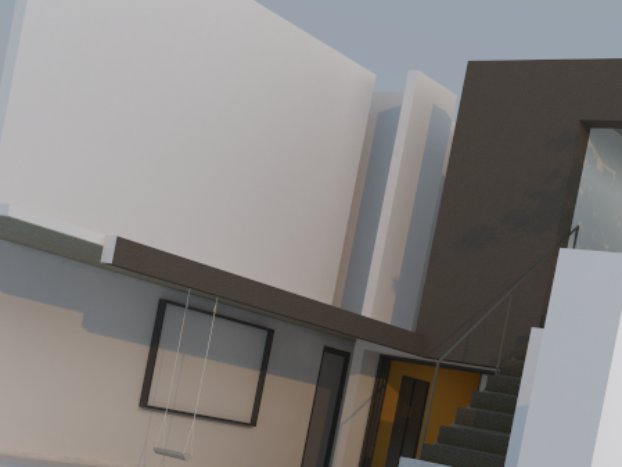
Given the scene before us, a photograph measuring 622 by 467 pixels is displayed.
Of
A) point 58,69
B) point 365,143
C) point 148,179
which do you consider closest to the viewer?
point 58,69

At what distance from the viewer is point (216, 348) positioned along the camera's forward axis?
1532 cm

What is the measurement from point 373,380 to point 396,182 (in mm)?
2649

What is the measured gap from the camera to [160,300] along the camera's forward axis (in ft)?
47.9

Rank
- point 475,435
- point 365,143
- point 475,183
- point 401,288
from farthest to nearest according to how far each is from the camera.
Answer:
point 365,143, point 401,288, point 475,183, point 475,435

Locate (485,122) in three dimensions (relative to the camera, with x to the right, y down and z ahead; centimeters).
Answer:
(217, -137, 1555)

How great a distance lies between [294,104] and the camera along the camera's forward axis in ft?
53.2

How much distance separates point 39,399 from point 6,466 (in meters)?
1.65

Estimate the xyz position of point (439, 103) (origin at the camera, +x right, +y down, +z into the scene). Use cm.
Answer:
(177, -176, 1724)

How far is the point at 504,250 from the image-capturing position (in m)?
14.9

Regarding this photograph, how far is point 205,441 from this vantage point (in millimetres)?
15267

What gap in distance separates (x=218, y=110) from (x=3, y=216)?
476 cm

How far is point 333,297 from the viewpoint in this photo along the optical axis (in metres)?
17.0

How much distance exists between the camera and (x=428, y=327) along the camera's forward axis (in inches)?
604

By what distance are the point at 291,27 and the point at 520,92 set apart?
300 cm

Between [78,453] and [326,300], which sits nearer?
[78,453]

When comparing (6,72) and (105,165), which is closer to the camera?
(6,72)

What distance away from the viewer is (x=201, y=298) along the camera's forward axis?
15117 mm

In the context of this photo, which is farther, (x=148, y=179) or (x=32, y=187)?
(x=148, y=179)

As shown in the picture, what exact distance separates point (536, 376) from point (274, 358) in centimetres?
911

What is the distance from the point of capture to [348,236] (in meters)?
18.0

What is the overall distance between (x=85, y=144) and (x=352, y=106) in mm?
4574

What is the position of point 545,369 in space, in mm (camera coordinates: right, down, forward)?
(1400, 795, 7245)
